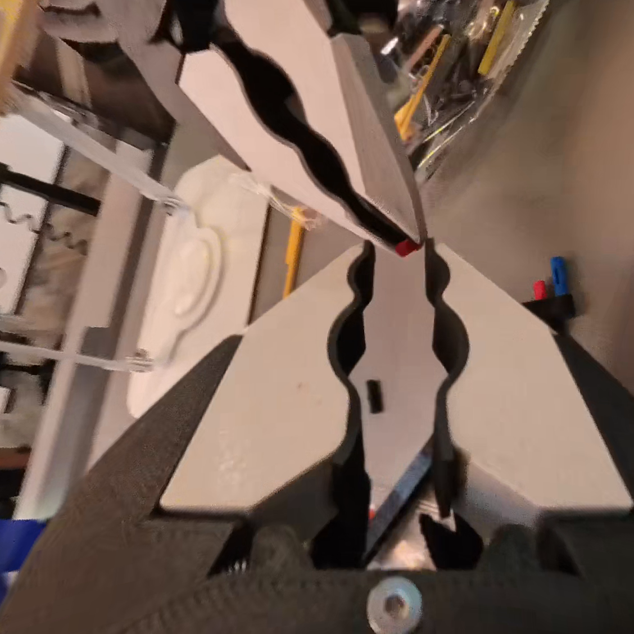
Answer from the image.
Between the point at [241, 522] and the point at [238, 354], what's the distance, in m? Close to 0.035 meters.
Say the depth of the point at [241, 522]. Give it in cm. Around 6.7 centimeters.
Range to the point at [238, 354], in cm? The camera is 9.4 centimeters from the point at [238, 354].
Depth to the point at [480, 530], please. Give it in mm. Its depth is about 71 millimeters.
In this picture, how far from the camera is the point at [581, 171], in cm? The depth is 16.2 centimeters.
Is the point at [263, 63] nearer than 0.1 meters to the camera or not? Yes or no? No
